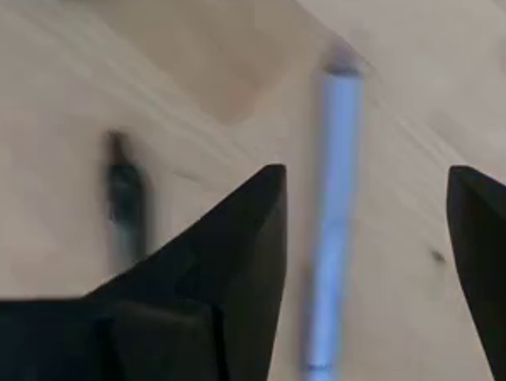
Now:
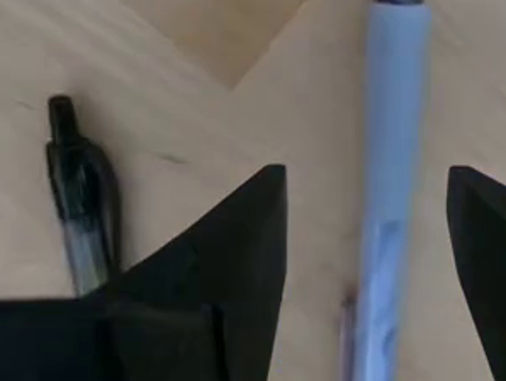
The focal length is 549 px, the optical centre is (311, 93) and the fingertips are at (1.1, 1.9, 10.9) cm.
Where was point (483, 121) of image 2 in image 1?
[397, 152]
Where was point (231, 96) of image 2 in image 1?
[230, 134]
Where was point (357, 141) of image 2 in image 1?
[314, 165]
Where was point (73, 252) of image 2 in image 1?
[112, 247]
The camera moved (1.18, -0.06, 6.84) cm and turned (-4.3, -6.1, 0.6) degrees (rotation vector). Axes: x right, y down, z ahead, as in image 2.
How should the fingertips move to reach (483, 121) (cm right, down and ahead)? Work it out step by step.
In image 1: (397, 152)
Lens distortion: small
Corrected for the turn = (397, 152) rotated by (4.3, 6.1, -0.6) degrees = (458, 110)
Shift in x = 458 − 483 = -25 px
Pixels from centre = 458 − 311 = 147 px
Depth = (focal length × move right − pixels from centre × move ahead) ÷ shift = (549 × 1.18 − 147 × 6.84) ÷ (-25) = (647.82 − 1005.48) ÷ (-25) = -357.66 ÷ (-25) = 14.3 cm
Right of the camera = (x − centre x) × depth ÷ focal length = (483 − 311) × 14.3 ÷ 549 = 4.5 cm
Down from the camera = (y − centre y) × depth ÷ focal length = (121 − 93) × 14.3 ÷ 549 = 0.7 cm
Offset = (right, down, depth) − fingertips = (4.5, 0.7, 14.3) − (1.1, 1.9, 10.9) = (3.4, -1.2, 3.4) cm
Between the fingers? no
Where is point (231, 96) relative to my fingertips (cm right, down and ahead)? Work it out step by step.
In image 1: (230, 134)
Lens distortion: small
Corrected for the turn = (230, 134) rotated by (4.3, 6.1, -0.6) degrees = (289, 93)
Shift in x = 289 − 231 = 58 px
Pixels from centre = 289 − 311 = -22 px
Depth = (focal length × move right − pixels from centre × move ahead) ÷ shift = (549 × 1.18 − (-22) × 6.84) ÷ 58 = (647.82 − (-150.48)) ÷ 58 = 798.3 ÷ 58 = 13.8 cm
Right of the camera = (x − centre x) × depth ÷ focal length = (231 − 311) × 13.8 ÷ 549 = -2.0 cm
Down from the camera = (y − centre y) × depth ÷ focal length = (96 − 93) × 13.8 ÷ 549 = 0.1 cm
Offset = (right, down, depth) − fingertips = (-2.0, 0.1, 13.8) − (1.1, 1.9, 10.9) = (-3.1, -1.8, 2.9) cm
Between the fingers? no
